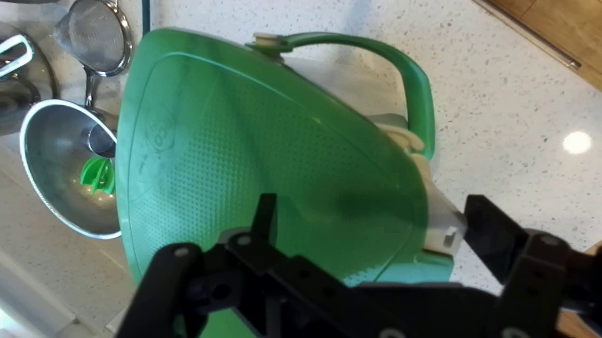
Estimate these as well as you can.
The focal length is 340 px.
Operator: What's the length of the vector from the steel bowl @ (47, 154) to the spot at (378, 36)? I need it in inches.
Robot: 18.7 inches.
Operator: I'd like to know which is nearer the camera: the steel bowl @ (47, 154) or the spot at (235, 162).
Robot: The spot at (235, 162).
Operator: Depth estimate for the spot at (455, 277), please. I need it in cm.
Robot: 41.4 centimeters.
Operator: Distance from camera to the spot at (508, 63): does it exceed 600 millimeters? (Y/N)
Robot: N.
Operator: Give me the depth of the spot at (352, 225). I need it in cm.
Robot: 15.3 centimeters.
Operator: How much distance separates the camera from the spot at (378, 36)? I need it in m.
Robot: 0.345 meters.
